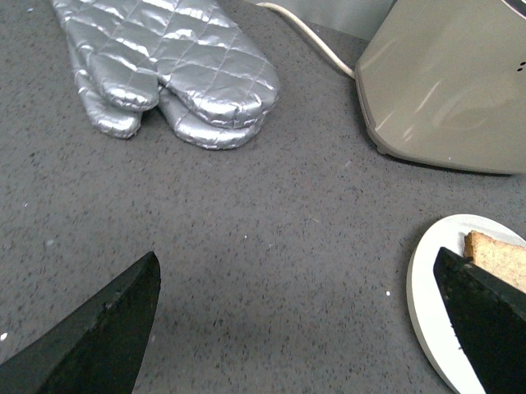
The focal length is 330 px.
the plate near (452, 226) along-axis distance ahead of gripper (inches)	7.6
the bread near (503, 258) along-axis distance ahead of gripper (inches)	6.5
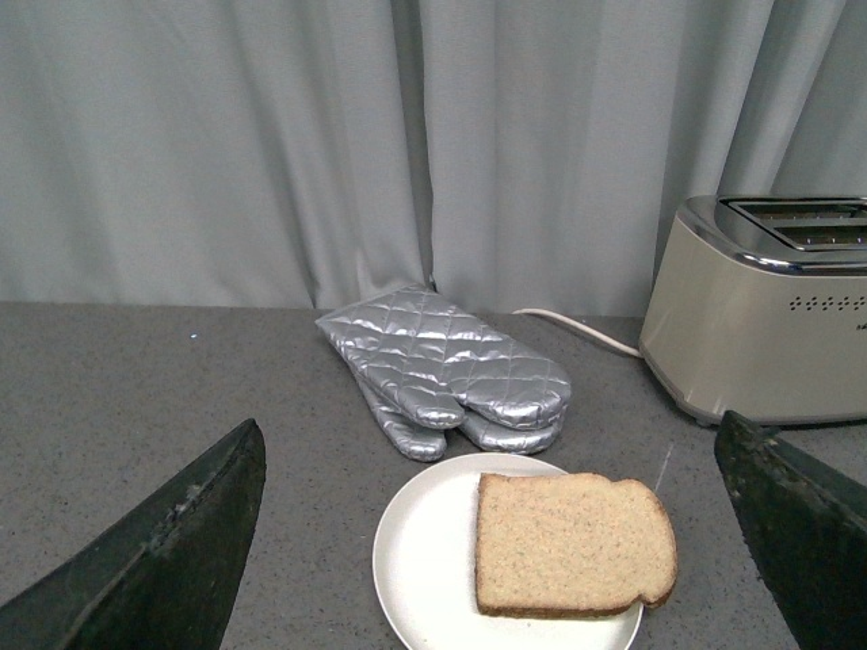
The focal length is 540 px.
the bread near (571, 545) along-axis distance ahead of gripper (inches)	7.1
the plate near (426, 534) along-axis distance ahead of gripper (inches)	7.9
